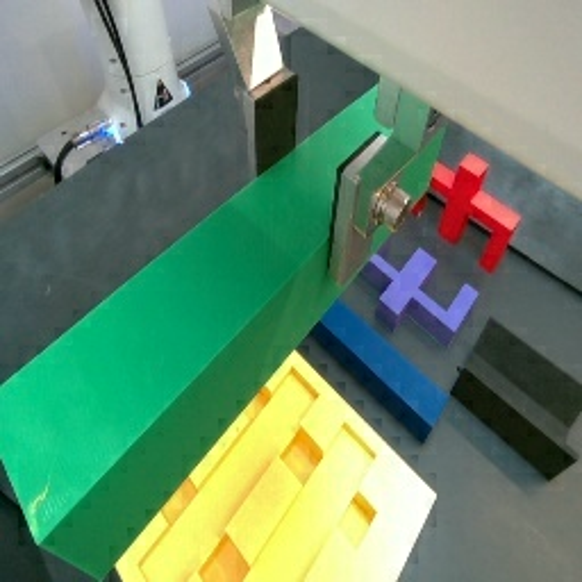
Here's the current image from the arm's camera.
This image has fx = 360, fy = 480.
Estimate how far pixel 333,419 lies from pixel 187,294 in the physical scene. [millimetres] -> Pixel 187,294 and pixel 333,419 are 276 mm apart.
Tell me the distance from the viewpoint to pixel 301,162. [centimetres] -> Pixel 301,162 has a depth from the camera of 16.4 cm.
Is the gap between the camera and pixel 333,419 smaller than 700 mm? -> Yes
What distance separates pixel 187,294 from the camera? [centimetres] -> The z-distance from the camera to pixel 187,294 is 12.3 cm.
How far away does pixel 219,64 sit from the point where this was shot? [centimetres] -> Seen from the camera, pixel 219,64 lies at a depth of 97.3 cm.
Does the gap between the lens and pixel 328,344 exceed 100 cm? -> No
